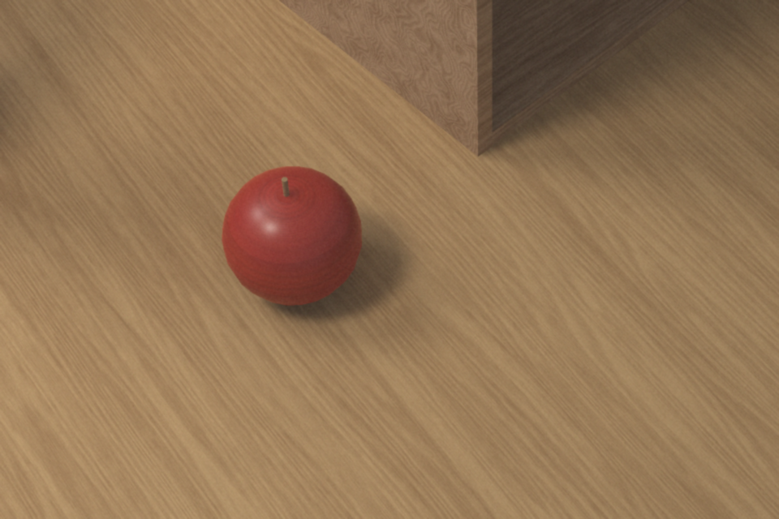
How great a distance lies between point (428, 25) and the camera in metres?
0.84

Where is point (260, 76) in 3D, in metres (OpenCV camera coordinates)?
(-0.063, -0.089, 0.916)

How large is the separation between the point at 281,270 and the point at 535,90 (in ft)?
0.57

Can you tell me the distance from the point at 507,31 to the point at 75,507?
1.042ft

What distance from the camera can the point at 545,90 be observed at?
89.0cm

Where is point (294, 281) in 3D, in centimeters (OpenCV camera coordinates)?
(-4.0, 0.9, 79.6)

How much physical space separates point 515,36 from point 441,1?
9.9cm

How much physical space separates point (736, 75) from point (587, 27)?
7.5cm

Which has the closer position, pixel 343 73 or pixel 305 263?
pixel 305 263

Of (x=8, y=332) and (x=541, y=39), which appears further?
(x=541, y=39)

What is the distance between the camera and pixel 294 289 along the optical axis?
2.623ft

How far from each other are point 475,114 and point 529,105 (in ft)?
0.13

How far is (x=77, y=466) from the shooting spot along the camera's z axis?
785 mm

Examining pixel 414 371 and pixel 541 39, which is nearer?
pixel 414 371

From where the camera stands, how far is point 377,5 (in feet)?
2.85

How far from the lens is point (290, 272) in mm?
793

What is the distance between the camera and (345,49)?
92.1cm

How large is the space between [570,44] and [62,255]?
0.26m

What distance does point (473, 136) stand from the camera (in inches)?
34.28

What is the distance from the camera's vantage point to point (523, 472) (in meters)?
0.77

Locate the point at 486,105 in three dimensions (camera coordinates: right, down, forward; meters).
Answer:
(0.044, -0.070, 0.856)
